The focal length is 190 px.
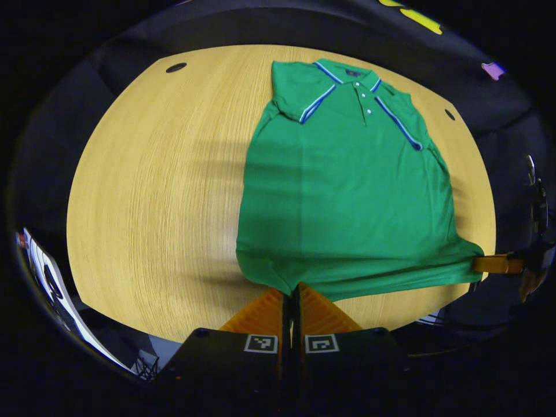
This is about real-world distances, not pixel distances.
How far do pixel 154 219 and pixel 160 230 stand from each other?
19 mm

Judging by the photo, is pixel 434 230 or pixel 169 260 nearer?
pixel 169 260

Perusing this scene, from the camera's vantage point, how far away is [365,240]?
8.98 inches

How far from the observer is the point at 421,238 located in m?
0.238

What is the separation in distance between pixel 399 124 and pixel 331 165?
21.2 cm

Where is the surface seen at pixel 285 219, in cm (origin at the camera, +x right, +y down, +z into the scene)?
(0.9, 1.5, 22.2)

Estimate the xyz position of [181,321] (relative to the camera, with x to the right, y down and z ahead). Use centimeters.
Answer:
(-13.7, 17.2, 18.2)

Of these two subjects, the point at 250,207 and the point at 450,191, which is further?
the point at 450,191

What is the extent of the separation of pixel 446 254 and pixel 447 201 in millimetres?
121

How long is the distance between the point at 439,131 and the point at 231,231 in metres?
0.542

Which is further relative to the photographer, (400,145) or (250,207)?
(400,145)

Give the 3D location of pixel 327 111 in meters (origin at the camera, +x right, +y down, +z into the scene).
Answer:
(0.081, -0.189, 0.269)

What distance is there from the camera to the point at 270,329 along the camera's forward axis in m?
0.080

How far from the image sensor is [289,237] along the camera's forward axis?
0.219 metres

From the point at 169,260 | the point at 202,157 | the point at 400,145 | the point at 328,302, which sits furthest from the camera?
the point at 400,145

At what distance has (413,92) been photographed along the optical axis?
0.320 metres

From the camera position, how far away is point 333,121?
265mm

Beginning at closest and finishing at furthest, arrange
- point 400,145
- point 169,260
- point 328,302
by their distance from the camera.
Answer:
point 328,302
point 169,260
point 400,145

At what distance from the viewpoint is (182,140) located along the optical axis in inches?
9.40

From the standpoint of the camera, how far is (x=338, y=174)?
24.2 centimetres

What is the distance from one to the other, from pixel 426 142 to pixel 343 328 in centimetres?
40.9

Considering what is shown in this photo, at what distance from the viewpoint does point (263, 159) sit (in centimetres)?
23.8

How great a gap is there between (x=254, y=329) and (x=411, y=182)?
0.324 meters
